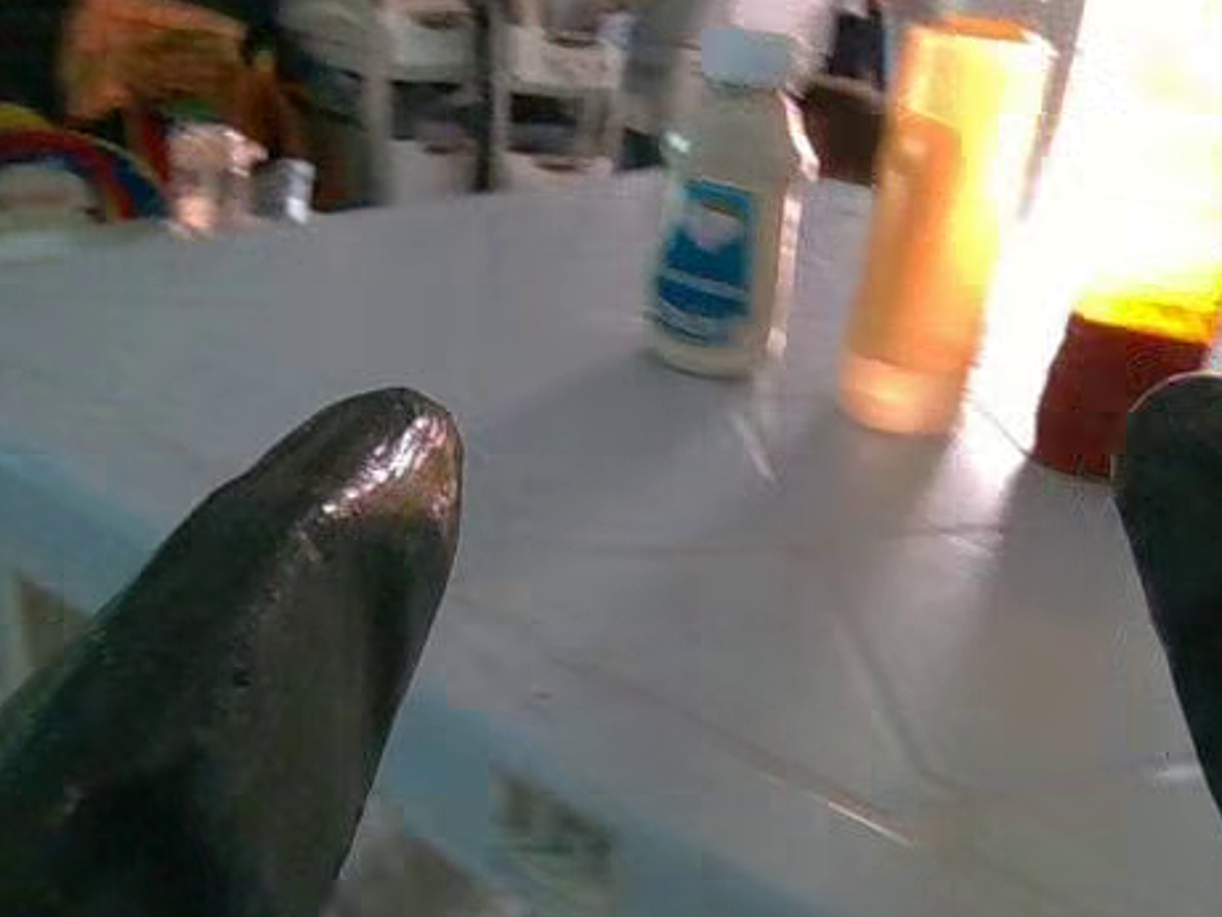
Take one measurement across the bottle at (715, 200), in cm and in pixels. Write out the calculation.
Actual size ≈ 5.1 cm
Endpoints: (669, 195), (798, 211)
Size in the image = √((798 - 669)² + (211 - 195)²) = 130 px
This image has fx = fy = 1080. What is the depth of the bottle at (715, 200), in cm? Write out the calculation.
Depth = focal length · actual size / size in the image = 1080 · 5.1 / 130 = 42.4 cm
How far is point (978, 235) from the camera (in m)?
0.40
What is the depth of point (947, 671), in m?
0.26
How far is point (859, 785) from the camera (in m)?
0.22
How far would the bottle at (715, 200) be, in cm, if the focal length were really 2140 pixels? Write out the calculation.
Depth = focal length · actual size / size in the image = 2140 · 5.1 / 130 = 84.0 cm
